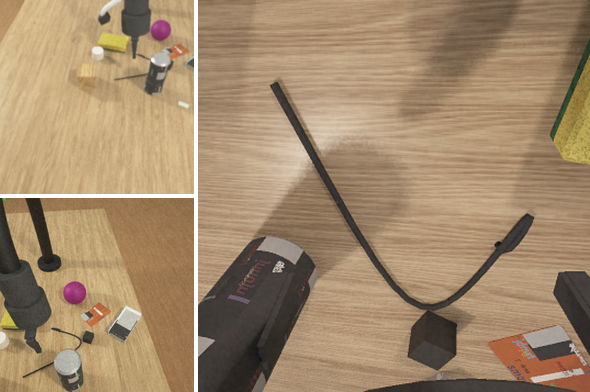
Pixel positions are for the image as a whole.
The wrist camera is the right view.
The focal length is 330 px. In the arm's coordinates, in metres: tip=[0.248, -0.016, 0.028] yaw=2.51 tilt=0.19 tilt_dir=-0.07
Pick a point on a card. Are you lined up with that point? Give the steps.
Card: pixel (546, 360)
Spot straight below the gripper: (436, 188)
Gap right in the picture ≈ 0.088 m
Gap up in the picture ≈ -0.140 m
Picture right, in the arm's axes = (cos(yaw), sin(yaw)) = (cos(2.51), sin(2.51)) = (-0.807, 0.590)
Picture up, in the arm's axes = (-sin(yaw), cos(yaw)) = (-0.590, -0.807)
Move = gap right × picture right + gap up × picture up = 0.088 × (-0.807, 0.590) + (-0.140) × (-0.590, -0.807) = (0.012, 0.165) m
Goal = tip + move = (0.248, -0.016) + (0.012, 0.165) = (0.260, 0.149) m
Distance to move = √(0.012² + 0.165²) = 0.165 m
Lined up (within 0.02 m)? 0.165 ≥ 0.02, so no
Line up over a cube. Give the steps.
Cube: pixel (433, 341)
Spot straight below the gripper: (436, 188)
Gap right in the picture ≈ 0.005 m
Gap up in the picture ≈ -0.104 m
Picture right, in the arm's axes = (cos(yaw), sin(yaw)) = (cos(2.51), sin(2.51)) = (-0.807, 0.590)
Picture up, in the arm's axes = (-sin(yaw), cos(yaw)) = (-0.590, -0.807)
Move = gap right × picture right + gap up × picture up = 0.005 × (-0.807, 0.590) + (-0.104) × (-0.590, -0.807) = (0.057, 0.087) m
Goal = tip + move = (0.248, -0.016) + (0.057, 0.087) = (0.305, 0.071) m
Distance to move = √(0.057² + 0.087²) = 0.104 m
Lined up to begin with (within 0.02 m)? 0.104 ≥ 0.02, so no
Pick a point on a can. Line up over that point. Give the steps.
Can: pixel (228, 310)
Spot straight below the gripper: (436, 188)
Gap right in the picture ≈ -0.100 m
Gap up in the picture ≈ -0.043 m
Picture right, in the arm's axes = (cos(yaw), sin(yaw)) = (cos(2.51), sin(2.51)) = (-0.807, 0.590)
Picture up, in the arm's axes = (-sin(yaw), cos(yaw)) = (-0.590, -0.807)
Move = gap right × picture right + gap up × picture up = -0.100 × (-0.807, 0.590) + (-0.043) × (-0.590, -0.807) = (0.106, -0.024) m
Goal = tip + move = (0.248, -0.016) + (0.106, -0.024) = (0.354, -0.040) m
Distance to move = √(0.106² + (-0.024)²) = 0.109 m
Lined up to begin with (within 0.02 m)? 0.109 ≥ 0.02, so no
